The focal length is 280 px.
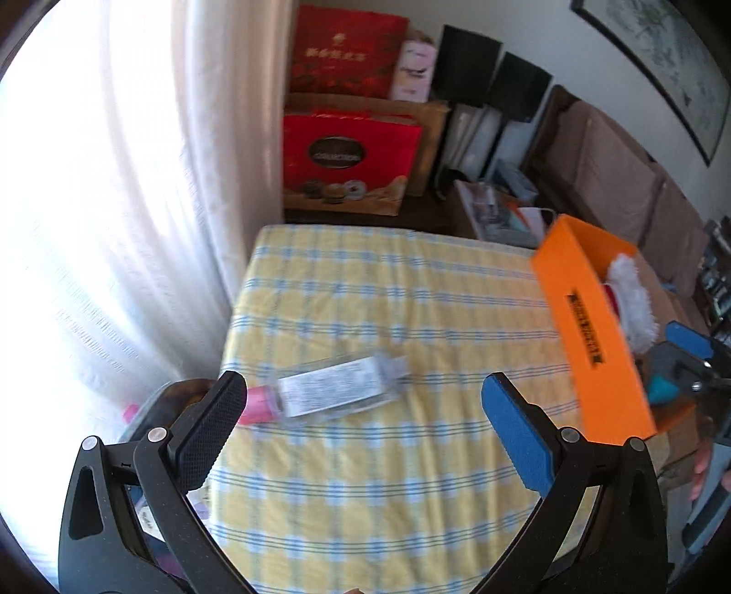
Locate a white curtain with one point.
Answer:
(113, 206)

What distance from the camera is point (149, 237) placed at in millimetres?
237

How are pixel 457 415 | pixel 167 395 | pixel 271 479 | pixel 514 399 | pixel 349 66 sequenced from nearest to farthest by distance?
pixel 514 399
pixel 271 479
pixel 457 415
pixel 167 395
pixel 349 66

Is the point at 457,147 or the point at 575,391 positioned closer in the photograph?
the point at 575,391

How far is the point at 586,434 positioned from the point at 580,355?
0.092 metres

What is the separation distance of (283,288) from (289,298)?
0.044ft

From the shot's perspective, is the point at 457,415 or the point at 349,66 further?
the point at 349,66

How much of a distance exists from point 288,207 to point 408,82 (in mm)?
416

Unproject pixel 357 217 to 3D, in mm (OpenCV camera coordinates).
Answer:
(-15, -180, 643)

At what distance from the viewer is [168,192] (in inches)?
8.63

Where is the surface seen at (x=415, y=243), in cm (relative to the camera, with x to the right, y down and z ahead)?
(6.4, -6.3, 33.9)

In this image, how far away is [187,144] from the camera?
0.189 metres

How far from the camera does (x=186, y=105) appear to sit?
16.1cm

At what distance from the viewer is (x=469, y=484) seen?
0.585 ft

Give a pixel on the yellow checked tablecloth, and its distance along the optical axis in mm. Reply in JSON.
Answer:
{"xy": [365, 297], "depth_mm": 280}

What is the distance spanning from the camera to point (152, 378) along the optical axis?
1.063 ft

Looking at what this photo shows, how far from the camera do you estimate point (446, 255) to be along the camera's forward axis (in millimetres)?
337

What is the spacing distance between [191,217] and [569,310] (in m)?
0.447

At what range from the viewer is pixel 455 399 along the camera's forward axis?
22.6 cm
